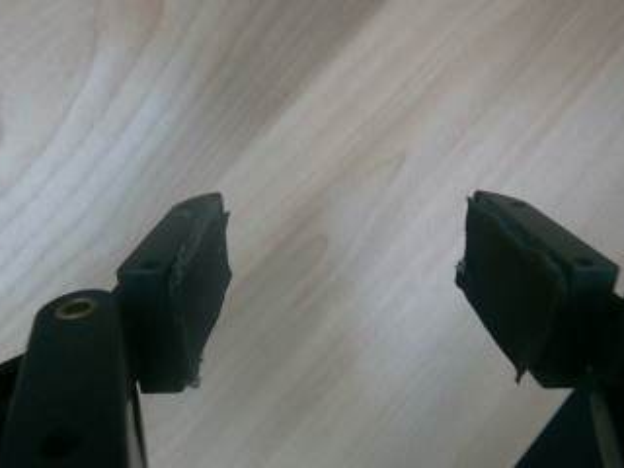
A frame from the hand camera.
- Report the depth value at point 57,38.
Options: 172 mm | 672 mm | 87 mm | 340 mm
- 172 mm
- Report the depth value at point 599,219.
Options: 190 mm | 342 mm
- 190 mm
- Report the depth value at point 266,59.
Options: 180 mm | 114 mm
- 180 mm
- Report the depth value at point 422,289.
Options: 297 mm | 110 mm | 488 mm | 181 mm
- 181 mm
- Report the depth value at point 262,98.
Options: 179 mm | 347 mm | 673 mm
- 179 mm
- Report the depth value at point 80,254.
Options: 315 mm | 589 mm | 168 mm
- 168 mm
